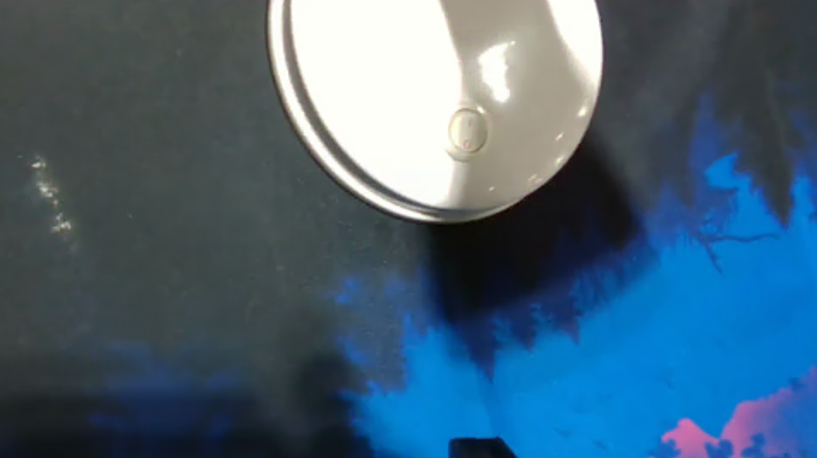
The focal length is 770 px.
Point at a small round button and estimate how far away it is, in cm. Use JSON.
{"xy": [469, 122], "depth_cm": 29.7}
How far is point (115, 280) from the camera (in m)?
0.274
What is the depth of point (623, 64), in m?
0.366
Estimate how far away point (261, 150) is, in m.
0.296
